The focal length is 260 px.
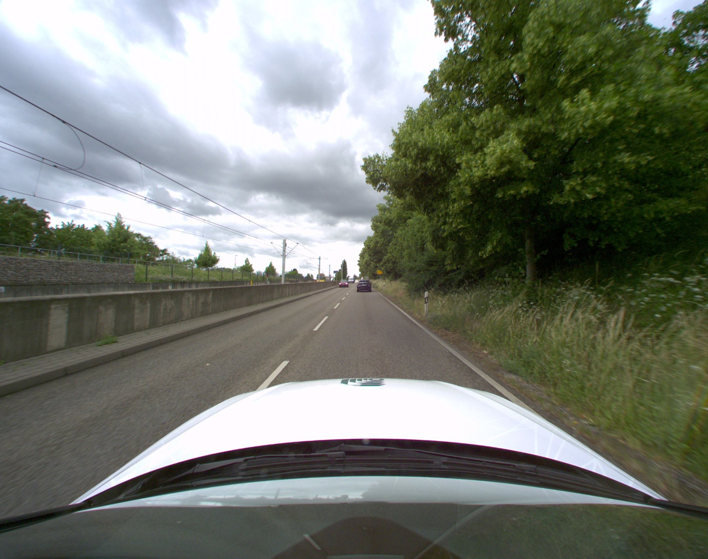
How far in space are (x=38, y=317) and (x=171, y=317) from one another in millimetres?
3438

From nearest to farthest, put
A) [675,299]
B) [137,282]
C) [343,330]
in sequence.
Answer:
[675,299], [343,330], [137,282]

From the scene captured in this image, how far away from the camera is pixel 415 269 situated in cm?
1544

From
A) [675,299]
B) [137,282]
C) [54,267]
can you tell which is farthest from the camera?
[137,282]

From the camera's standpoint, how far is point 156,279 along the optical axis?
1998 centimetres

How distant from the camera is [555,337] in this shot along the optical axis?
4361mm

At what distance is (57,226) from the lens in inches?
1774

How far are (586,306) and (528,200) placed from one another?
3355 millimetres

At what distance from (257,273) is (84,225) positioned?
104 feet

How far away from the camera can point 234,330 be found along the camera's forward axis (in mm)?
8229

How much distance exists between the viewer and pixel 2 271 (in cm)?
1129

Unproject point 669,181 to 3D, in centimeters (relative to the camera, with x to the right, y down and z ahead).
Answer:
(729, -224, 623)

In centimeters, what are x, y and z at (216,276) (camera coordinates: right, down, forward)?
(-1587, -15, 2953)

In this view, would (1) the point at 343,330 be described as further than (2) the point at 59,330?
Yes

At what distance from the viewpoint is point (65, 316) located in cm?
522

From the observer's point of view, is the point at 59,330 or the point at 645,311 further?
the point at 59,330

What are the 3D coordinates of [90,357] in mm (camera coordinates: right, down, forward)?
(-4958, 1451, 4896)

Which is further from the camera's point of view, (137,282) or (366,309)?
(137,282)

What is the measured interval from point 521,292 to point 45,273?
20.2 metres

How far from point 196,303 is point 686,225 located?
1458cm

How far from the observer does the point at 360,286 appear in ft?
100

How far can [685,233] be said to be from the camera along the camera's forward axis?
688 centimetres

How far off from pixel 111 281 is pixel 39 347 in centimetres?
1469
